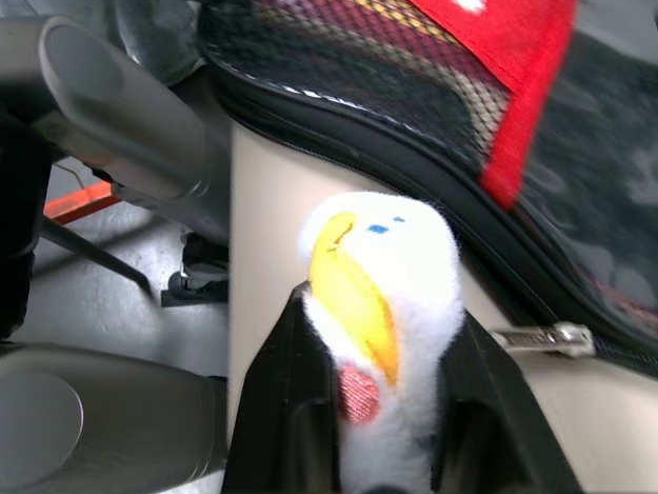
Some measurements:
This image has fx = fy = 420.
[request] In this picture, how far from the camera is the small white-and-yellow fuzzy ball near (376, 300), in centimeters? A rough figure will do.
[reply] 6
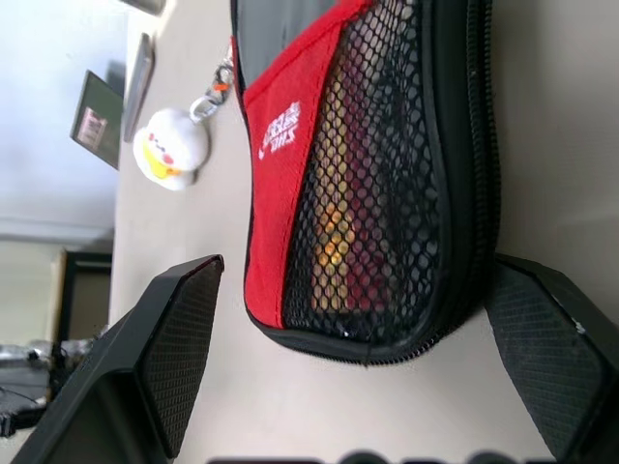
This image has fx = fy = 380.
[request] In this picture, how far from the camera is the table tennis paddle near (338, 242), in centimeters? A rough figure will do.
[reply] 12
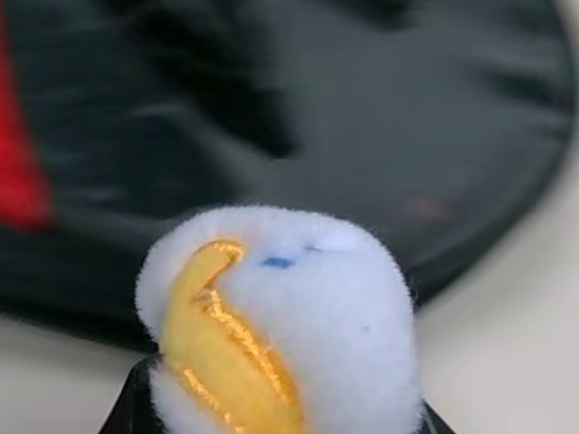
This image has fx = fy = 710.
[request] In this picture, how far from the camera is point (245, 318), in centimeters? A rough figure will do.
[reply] 7
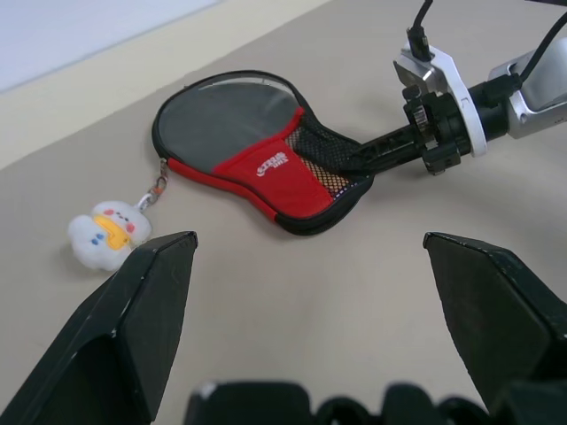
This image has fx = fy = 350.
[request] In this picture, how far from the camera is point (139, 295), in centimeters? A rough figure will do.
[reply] 6
